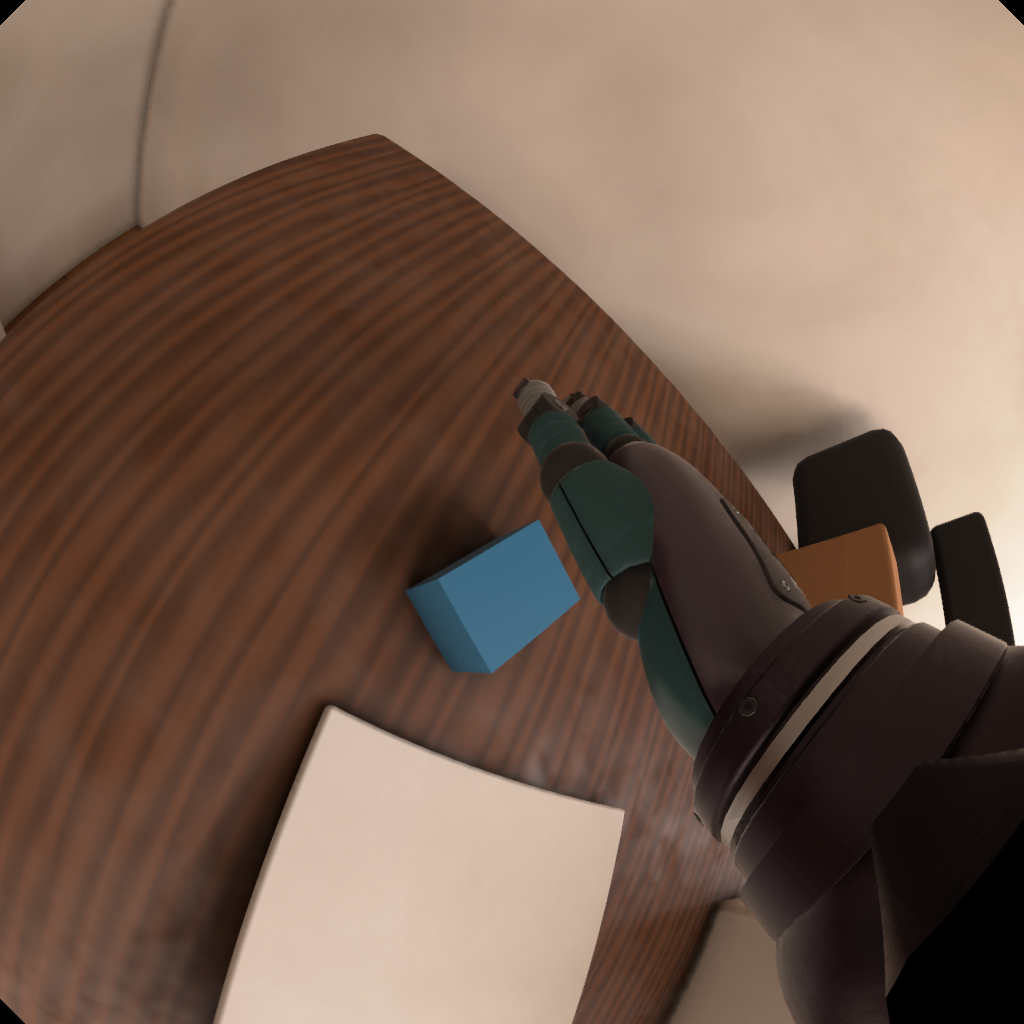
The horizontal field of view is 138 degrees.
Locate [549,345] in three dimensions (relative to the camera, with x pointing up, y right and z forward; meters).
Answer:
(0.145, 0.033, 0.352)

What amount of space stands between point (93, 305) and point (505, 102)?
2.048 ft

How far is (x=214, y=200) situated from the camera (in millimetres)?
196

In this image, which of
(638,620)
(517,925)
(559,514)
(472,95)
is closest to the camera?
(638,620)

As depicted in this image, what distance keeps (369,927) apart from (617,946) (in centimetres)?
23.3

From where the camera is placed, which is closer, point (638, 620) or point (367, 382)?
point (638, 620)

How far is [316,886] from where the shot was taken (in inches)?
4.70

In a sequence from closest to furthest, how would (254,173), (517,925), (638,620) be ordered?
(638,620)
(517,925)
(254,173)

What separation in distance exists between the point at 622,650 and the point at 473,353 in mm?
243

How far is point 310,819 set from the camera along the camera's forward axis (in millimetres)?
135

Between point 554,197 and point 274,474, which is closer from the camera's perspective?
point 274,474

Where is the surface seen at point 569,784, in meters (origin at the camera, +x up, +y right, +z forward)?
(-0.176, 0.037, 0.234)

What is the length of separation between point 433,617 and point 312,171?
1.221 ft

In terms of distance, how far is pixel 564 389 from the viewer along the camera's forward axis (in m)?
0.344

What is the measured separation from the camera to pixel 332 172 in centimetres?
26.7

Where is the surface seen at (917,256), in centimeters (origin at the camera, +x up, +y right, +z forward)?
(39.6, 62.8, 35.4)

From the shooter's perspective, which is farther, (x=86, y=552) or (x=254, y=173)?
(x=254, y=173)

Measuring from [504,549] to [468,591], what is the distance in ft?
0.100

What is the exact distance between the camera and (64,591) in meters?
0.111

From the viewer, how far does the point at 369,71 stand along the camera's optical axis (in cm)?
40.6

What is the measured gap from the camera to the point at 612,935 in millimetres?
207

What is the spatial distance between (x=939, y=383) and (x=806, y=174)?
1.506 feet

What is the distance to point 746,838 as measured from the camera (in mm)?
46
